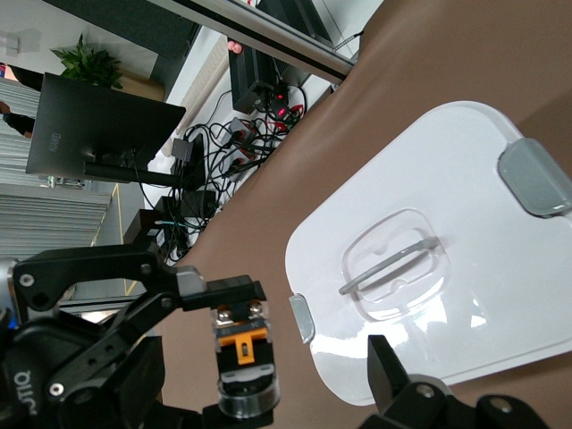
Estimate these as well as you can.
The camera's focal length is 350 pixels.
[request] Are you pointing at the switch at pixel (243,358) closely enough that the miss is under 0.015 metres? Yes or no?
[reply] no
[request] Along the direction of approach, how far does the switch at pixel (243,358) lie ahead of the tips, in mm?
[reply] 25 millimetres
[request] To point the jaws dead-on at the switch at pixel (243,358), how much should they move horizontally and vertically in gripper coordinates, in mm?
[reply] 14 millimetres to the left, 22 millimetres down
